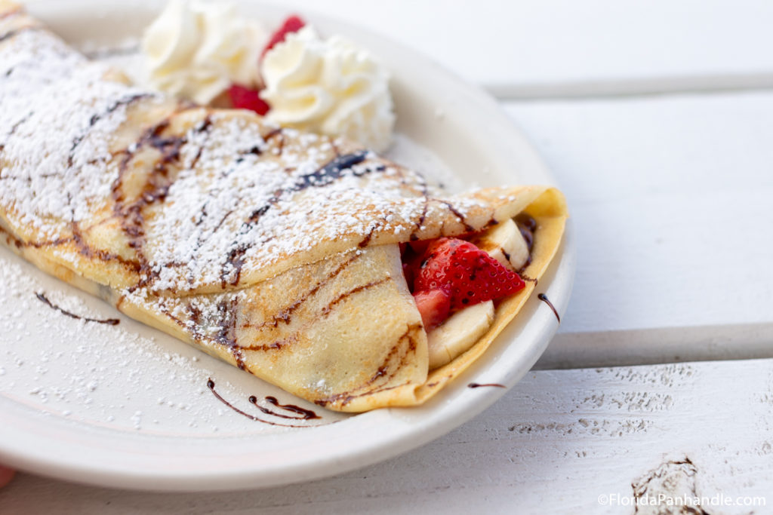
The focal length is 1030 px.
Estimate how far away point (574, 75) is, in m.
0.418
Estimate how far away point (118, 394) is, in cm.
26.7
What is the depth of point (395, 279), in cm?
27.5
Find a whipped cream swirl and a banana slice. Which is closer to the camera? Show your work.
Whipped cream swirl: at (328, 89), depth ≈ 35.2 cm
Banana slice: at (459, 332), depth ≈ 26.7 cm
Depths: 26.7 < 35.2
Closer to the camera: banana slice
